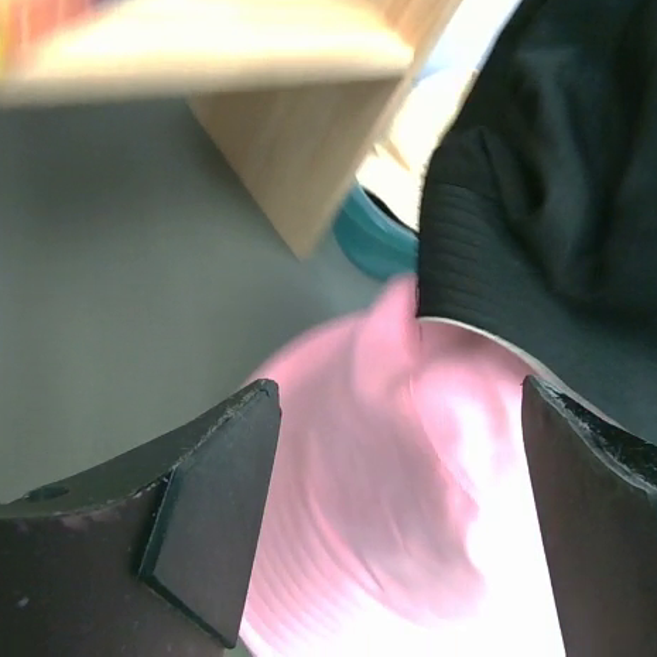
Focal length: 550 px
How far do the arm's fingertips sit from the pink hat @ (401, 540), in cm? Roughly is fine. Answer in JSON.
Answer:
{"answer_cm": 8}
